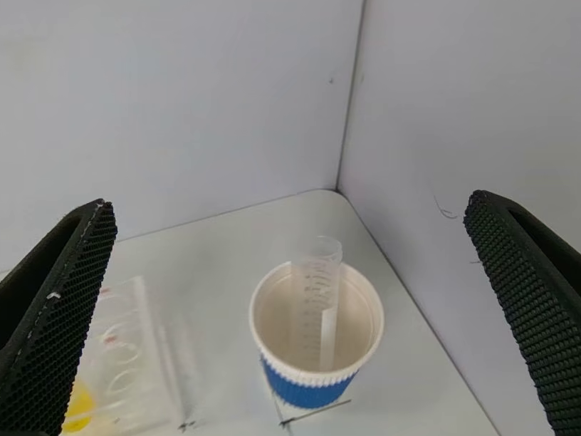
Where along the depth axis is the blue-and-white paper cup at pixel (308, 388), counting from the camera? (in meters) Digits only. 0.262
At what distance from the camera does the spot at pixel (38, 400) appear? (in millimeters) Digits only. 77
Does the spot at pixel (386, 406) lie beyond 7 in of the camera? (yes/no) Yes.
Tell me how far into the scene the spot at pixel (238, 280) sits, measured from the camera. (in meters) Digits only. 0.387
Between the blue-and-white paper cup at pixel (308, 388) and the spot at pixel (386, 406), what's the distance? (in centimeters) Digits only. 9.0
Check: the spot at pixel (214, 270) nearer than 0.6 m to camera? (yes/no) Yes.
